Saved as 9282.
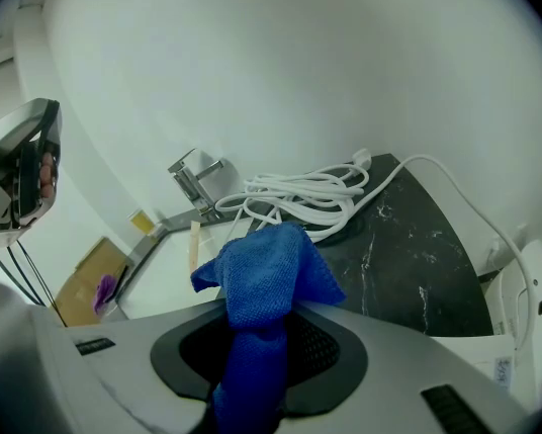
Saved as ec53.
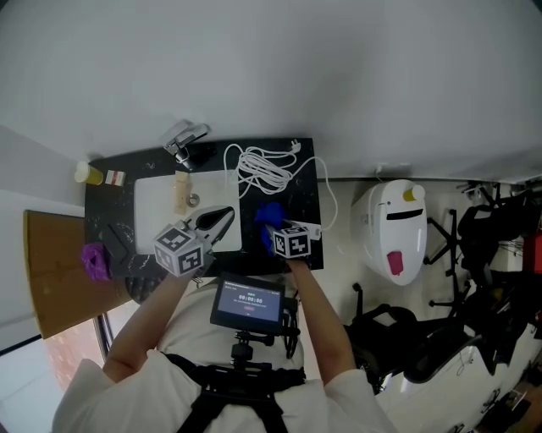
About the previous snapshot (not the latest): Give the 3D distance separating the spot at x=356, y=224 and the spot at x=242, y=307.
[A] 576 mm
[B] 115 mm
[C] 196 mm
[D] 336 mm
C
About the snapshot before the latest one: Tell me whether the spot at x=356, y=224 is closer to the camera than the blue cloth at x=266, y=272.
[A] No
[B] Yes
A
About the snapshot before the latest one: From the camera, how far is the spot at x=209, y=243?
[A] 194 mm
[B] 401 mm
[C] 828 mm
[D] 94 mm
B
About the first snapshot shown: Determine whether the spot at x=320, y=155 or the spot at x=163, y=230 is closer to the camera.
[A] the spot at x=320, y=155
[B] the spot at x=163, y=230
A
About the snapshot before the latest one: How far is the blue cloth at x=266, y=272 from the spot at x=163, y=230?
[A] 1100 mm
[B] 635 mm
B
